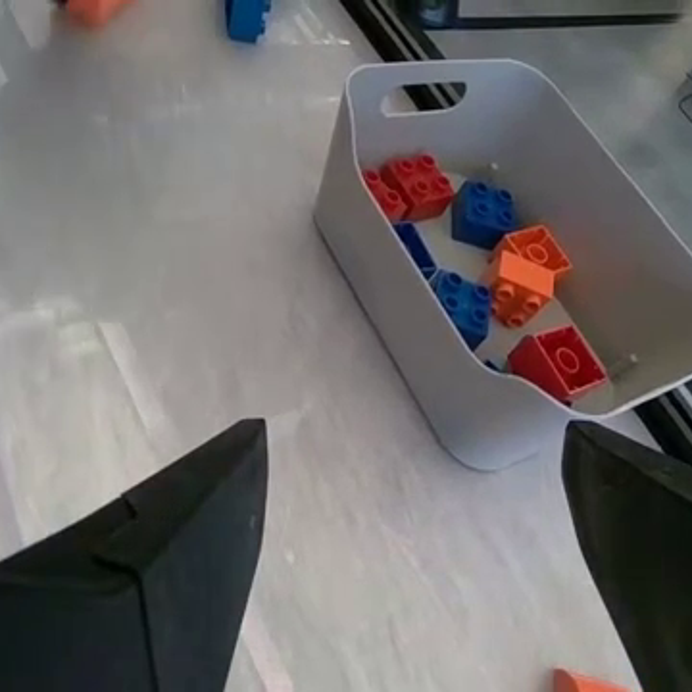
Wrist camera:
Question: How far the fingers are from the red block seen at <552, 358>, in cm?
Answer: Around 19.5 centimetres.

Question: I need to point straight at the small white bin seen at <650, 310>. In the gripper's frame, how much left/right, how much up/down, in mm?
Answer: 146 millimetres to the right; 43 millimetres down.

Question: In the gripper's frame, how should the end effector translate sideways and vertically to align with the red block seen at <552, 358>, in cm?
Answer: 8.0 centimetres to the right; 5.0 centimetres down.

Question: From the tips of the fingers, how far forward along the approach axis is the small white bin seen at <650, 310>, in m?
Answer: Around 0.219 metres.

